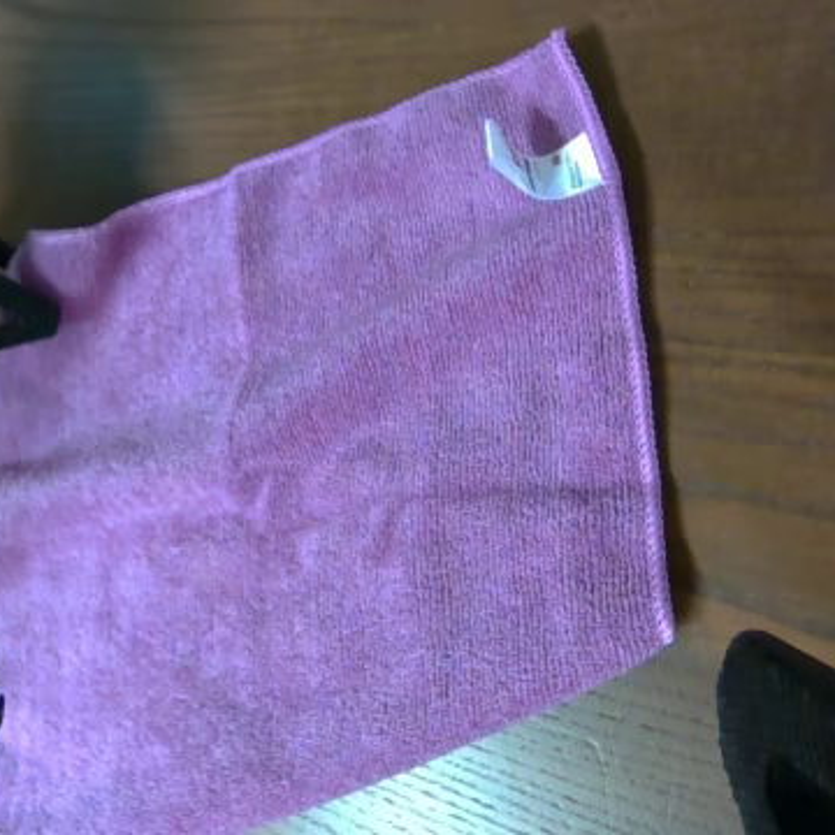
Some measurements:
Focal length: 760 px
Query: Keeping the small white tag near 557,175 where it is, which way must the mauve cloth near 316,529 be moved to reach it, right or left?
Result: right
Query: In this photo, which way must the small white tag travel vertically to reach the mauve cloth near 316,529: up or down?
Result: down
